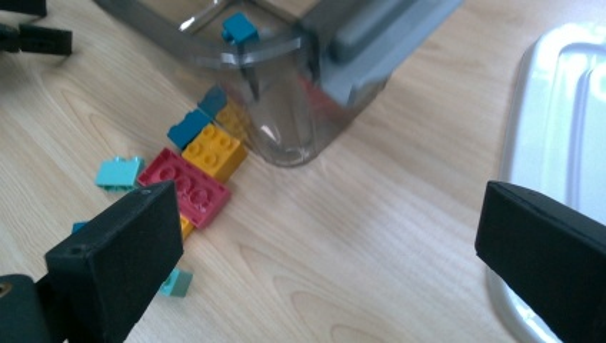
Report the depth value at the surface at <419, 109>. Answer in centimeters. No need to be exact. 23
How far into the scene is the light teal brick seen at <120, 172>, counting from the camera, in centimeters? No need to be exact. 22
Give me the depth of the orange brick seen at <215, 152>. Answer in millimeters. 216
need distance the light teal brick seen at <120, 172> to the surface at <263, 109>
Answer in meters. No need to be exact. 0.15
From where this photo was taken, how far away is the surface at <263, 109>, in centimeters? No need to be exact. 14
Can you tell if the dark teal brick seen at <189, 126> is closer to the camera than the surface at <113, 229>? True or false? False.
